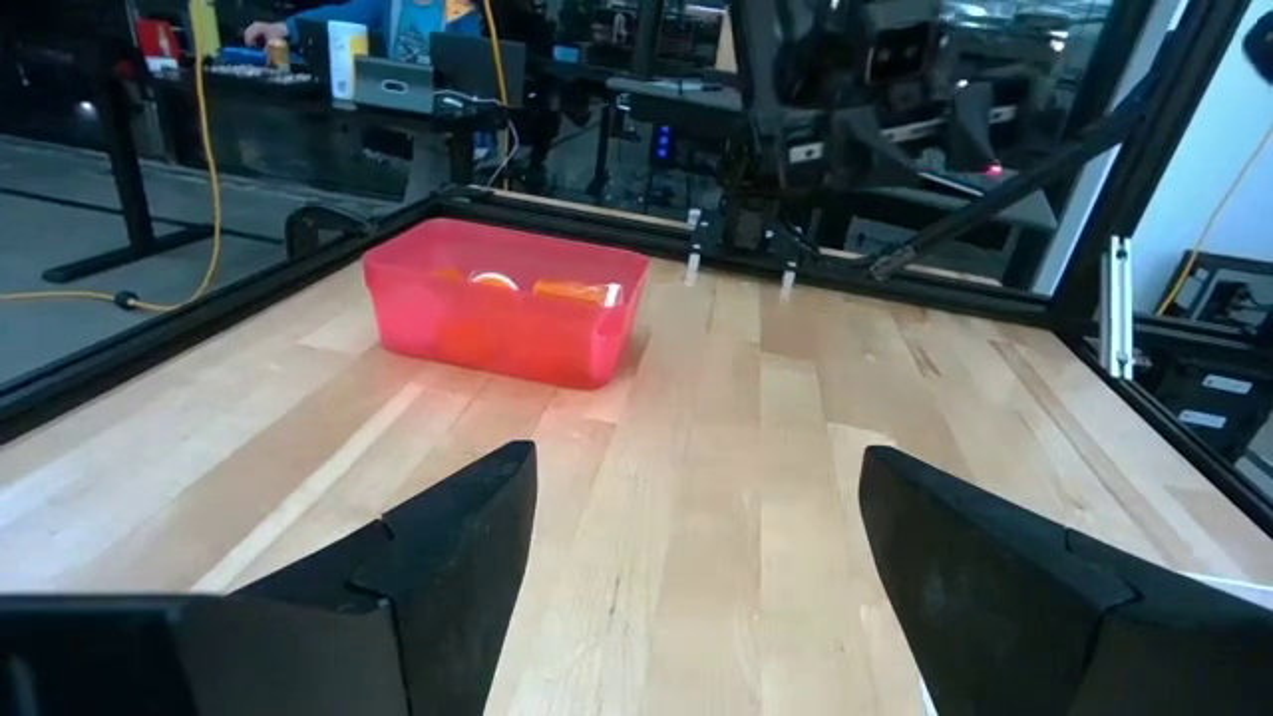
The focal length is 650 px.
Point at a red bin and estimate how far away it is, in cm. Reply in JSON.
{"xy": [549, 339], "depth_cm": 42.2}
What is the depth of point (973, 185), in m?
0.986
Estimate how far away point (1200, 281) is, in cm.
316.8
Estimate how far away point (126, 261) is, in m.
2.409
